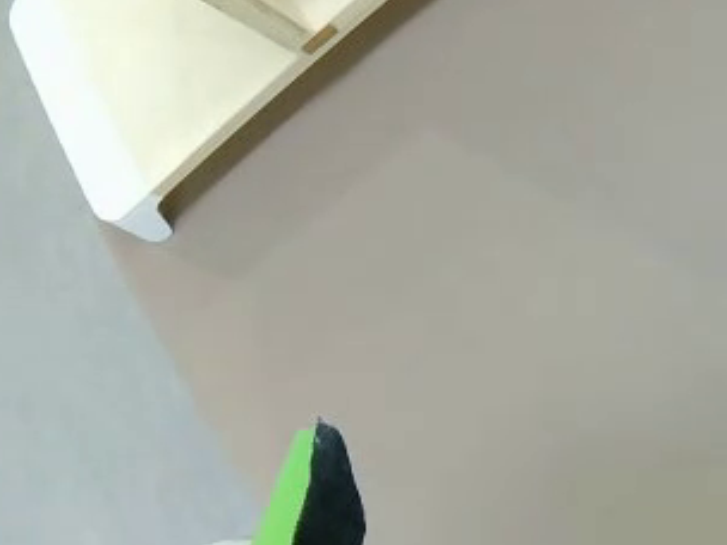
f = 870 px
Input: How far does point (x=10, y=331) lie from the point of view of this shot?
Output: Around 167.1 centimetres.
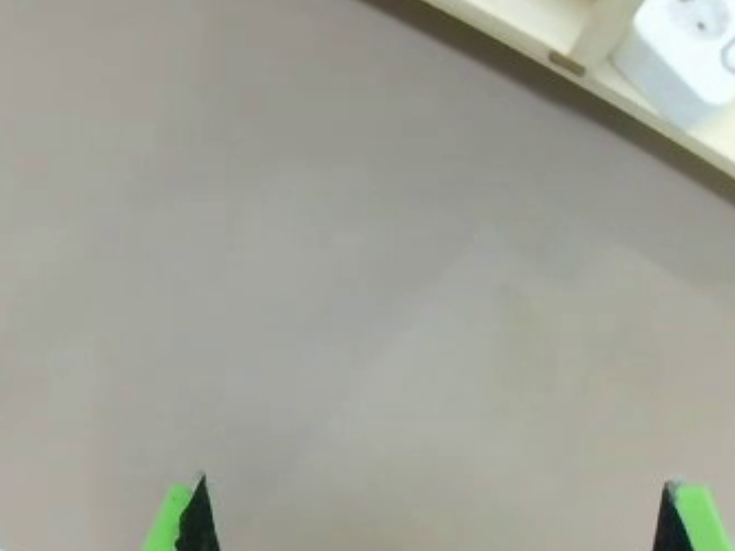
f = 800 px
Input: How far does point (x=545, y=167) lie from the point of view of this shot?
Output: Around 46.7 centimetres.
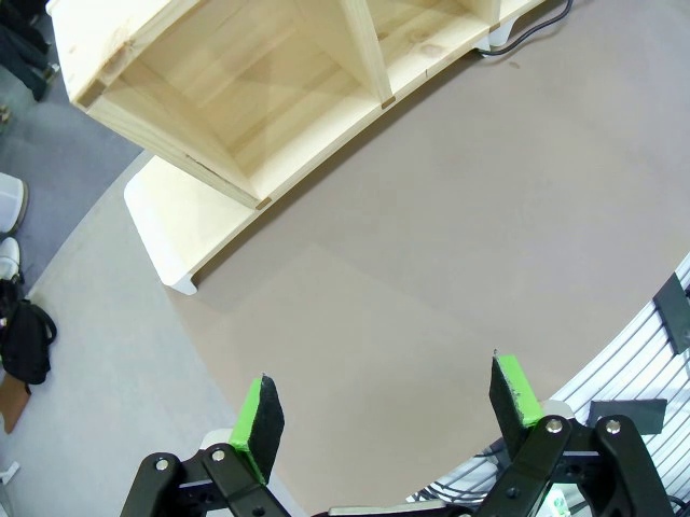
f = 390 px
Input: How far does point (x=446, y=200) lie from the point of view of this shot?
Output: Around 46.7 centimetres.
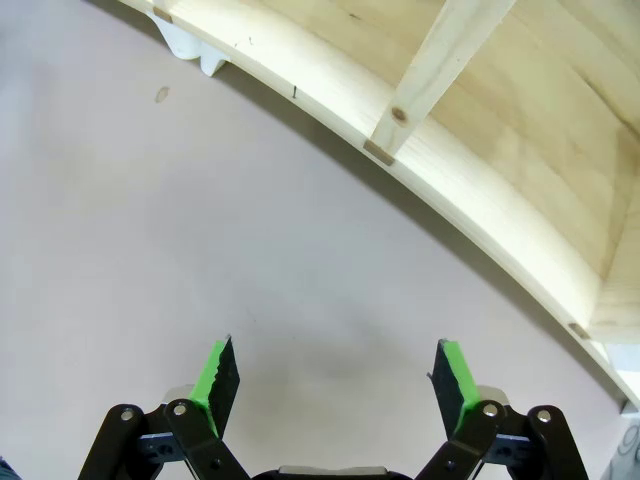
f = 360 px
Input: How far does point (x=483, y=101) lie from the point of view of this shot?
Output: Around 21.7 centimetres.
